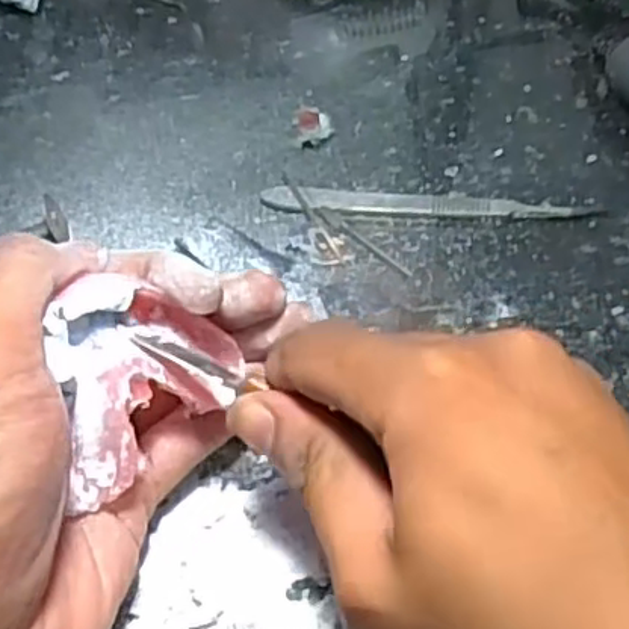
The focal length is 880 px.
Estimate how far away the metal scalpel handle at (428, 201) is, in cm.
35.4
